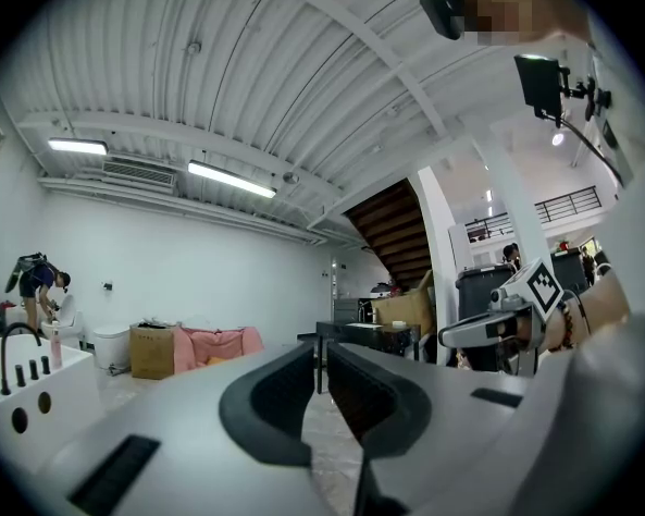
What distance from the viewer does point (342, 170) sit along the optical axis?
2.231 meters

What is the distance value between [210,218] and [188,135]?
1.610m

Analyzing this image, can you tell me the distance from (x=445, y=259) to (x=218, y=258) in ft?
11.314

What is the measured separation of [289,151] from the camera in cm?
186.2

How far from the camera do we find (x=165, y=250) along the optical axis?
6.910ft

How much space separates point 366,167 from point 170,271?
3.447 meters

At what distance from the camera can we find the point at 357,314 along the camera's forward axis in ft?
6.955

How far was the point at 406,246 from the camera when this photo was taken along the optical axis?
115.47 inches

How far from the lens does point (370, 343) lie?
1.210m

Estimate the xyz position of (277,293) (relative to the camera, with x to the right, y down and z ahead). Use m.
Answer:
(-0.900, 0.716, 3.207)

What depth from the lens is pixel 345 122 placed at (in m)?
1.508

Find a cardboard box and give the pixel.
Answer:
(151,352)

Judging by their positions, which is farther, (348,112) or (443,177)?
(443,177)

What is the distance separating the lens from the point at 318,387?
1566mm

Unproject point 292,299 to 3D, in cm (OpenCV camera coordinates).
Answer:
(-64.0, 88.5, 336.1)

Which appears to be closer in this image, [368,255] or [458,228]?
[458,228]

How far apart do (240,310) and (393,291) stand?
252.8cm

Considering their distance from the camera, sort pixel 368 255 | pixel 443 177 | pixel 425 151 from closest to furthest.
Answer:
pixel 425 151 < pixel 443 177 < pixel 368 255
